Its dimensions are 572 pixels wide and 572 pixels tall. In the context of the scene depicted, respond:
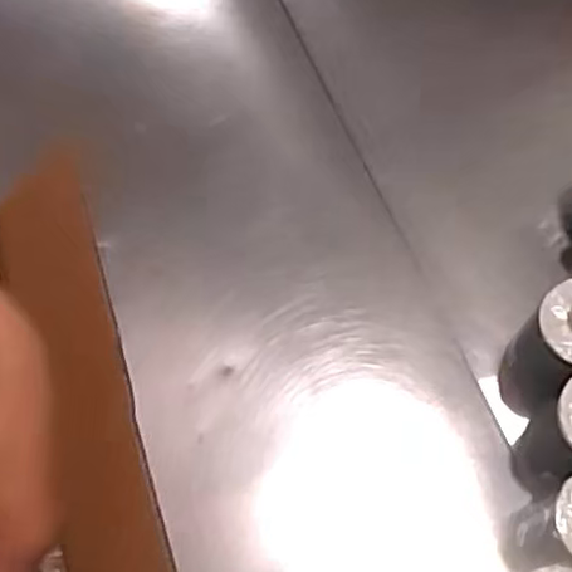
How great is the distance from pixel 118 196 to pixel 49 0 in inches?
13.59

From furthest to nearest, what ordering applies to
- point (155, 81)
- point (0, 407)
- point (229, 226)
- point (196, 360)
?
point (155, 81) > point (229, 226) > point (196, 360) > point (0, 407)

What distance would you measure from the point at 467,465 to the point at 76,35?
744 mm

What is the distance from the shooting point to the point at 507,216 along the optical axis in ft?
3.188

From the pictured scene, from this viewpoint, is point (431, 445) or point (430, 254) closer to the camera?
point (431, 445)

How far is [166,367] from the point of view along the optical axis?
861mm

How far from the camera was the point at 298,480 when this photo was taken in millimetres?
817

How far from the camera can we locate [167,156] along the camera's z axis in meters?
0.979

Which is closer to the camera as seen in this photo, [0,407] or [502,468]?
[0,407]

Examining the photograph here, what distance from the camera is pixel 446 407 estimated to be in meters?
0.836

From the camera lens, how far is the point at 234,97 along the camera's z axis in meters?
1.036

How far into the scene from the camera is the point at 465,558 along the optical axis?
0.779 meters

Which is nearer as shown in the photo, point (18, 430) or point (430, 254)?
point (18, 430)

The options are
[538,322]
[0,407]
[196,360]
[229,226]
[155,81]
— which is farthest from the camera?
[155,81]

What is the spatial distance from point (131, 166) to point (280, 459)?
39.8cm

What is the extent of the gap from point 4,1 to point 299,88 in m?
0.446

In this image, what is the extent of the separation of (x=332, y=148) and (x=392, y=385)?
31.5 centimetres

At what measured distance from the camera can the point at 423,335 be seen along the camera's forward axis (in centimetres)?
87.4

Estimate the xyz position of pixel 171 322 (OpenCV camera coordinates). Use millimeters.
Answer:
(-127, 42, 883)

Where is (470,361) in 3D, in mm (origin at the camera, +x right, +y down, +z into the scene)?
(204, 85, 884)

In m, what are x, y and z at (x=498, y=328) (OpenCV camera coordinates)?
(0.237, 0.050, 0.897)

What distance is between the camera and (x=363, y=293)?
0.904 m

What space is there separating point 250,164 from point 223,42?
0.176 metres
